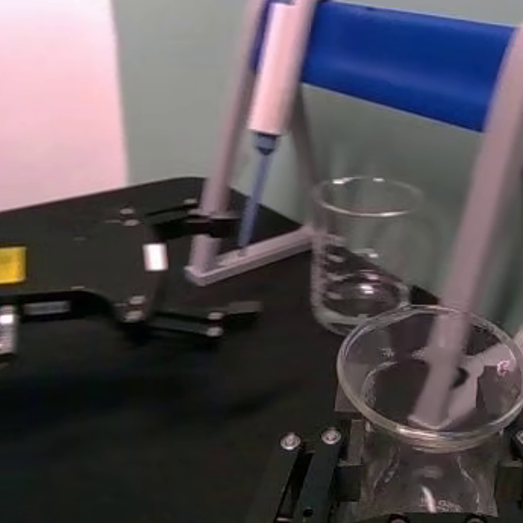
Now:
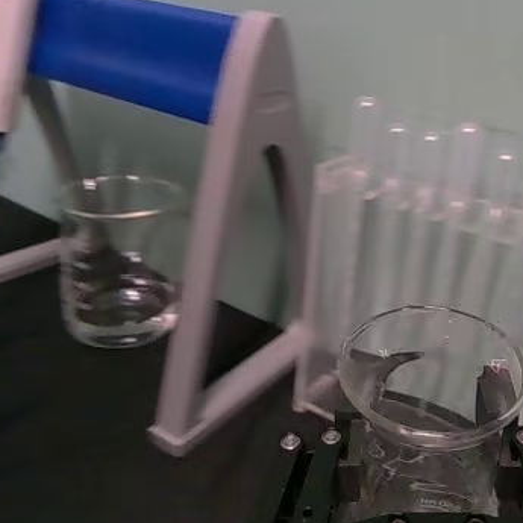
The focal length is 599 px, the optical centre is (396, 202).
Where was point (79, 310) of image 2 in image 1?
[326, 298]
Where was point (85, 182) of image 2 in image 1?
[334, 182]
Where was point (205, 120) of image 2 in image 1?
[478, 126]
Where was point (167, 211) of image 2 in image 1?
[411, 213]
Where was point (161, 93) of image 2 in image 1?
[430, 100]
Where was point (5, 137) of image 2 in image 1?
[277, 139]
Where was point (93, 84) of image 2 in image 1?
[361, 91]
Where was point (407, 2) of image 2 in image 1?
out of view
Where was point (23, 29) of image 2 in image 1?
[301, 42]
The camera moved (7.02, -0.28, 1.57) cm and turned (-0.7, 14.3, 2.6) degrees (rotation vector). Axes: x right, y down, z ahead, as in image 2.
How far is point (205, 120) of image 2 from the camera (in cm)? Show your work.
Match in image 1: (478, 126)
Lens distortion: small
Corrected for the turn = (478, 126) rotated by (0.7, -14.3, -2.6) degrees = (324, 118)
Shift in x = 324 - 205 = 119 px
Pixels from centre = 324 - 396 = -72 px
Depth = (focal length * move right - pixels from centre * move ahead) / shift = (599 * 7.02 - (-72) * 1.57) / 119 = (4204.98 - (-113.04)) / 119 = 4318.02 / 119 = 36.3 cm
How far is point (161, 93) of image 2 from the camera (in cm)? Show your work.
Match in image 1: (430, 100)
Lens distortion: small
Corrected for the turn = (430, 100) rotated by (0.7, -14.3, -2.6) degrees = (274, 92)
Shift in x = 274 - 161 = 113 px
Pixels from centre = 274 - 396 = -122 px
Depth = (focal length * move right - pixels from centre * move ahead) / shift = (599 * 7.02 - (-122) * 1.57) / 113 = (4204.98 - (-191.54)) / 113 = 4396.52 / 113 = 38.9 cm
